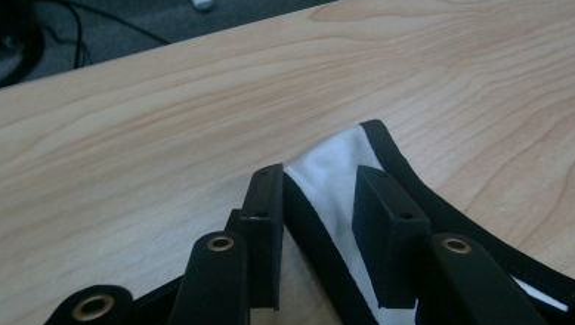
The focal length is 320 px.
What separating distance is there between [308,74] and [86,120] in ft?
0.31

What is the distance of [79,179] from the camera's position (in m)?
0.12

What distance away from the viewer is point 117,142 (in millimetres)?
123

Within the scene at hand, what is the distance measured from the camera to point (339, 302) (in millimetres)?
86

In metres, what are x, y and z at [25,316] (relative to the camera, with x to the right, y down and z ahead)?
(-0.077, 0.045, 0.093)

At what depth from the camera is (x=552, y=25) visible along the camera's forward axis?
172 mm

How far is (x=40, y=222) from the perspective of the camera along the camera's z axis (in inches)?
4.22

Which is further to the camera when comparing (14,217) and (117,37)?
(117,37)

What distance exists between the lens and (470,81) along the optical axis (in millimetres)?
149

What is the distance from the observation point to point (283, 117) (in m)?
0.13

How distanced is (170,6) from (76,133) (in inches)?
51.41

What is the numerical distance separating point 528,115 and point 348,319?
0.408ft

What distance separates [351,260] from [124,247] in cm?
7.3

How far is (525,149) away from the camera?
13.2cm

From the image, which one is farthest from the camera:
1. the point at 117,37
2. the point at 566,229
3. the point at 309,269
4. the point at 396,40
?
the point at 117,37

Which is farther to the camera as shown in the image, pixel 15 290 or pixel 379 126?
pixel 379 126

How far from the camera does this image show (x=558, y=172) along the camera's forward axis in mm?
127

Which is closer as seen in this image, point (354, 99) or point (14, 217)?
point (14, 217)

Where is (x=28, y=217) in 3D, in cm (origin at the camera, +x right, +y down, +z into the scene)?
(-8.7, 1.9, 10.8)

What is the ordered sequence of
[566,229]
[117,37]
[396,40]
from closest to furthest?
[566,229] < [396,40] < [117,37]

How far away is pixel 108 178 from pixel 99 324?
7.6 centimetres

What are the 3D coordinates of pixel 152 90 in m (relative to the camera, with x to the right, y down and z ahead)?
(-0.057, -0.030, 0.137)

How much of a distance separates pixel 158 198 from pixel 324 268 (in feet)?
0.21
